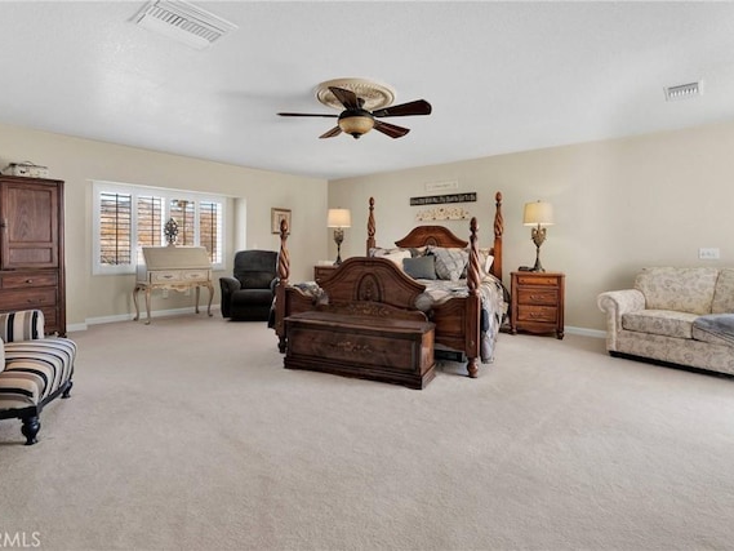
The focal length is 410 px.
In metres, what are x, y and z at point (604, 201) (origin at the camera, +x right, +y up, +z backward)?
(2.85, 0.88, -4.92)

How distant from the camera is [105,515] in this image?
5.44 feet

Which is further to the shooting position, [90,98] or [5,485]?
[90,98]

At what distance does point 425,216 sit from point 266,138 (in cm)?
270

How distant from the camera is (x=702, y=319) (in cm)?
346

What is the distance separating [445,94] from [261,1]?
175 cm

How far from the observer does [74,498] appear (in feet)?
5.79

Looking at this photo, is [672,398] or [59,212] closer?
[672,398]

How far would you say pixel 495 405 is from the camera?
2817mm

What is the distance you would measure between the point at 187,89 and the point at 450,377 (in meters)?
3.22

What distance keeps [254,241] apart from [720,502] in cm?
647

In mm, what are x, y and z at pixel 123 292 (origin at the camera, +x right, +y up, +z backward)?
(-3365, -231, -5791)

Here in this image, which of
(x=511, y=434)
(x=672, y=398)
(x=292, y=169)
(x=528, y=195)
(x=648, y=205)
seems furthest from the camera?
(x=292, y=169)

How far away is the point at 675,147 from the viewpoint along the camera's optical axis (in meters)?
4.42

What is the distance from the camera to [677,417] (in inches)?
104

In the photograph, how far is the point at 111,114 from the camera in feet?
13.5

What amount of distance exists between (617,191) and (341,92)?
3.63 metres

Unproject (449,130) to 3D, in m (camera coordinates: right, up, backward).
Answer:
(0.91, 1.59, -4.55)

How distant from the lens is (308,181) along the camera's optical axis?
7.77 m

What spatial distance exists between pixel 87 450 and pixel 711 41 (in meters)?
4.31

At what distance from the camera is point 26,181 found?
438cm

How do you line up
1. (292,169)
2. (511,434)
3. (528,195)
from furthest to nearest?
(292,169) → (528,195) → (511,434)

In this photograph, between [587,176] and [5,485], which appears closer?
[5,485]
